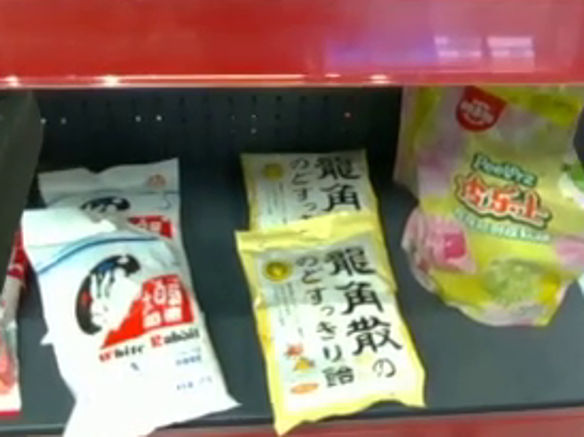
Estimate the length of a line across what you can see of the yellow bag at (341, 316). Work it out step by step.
Actual size: about 11.5 cm
Edge pixels: (258, 334), (398, 305)
Size in pixels = sqrt((398 - 258)^2 + (334 - 305)^2) = 143 px
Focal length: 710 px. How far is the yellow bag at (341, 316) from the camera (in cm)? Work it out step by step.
Depth = focal length * actual size / size in pixels = 710 * 11.5 / 143 = 57.1 cm
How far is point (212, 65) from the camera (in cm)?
25.9
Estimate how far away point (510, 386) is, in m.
0.547
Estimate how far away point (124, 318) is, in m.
0.529
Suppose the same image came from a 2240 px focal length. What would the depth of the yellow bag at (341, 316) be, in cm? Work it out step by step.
Depth = focal length * actual size / size in pixels = 2240 * 11.5 / 143 = 180.1 cm
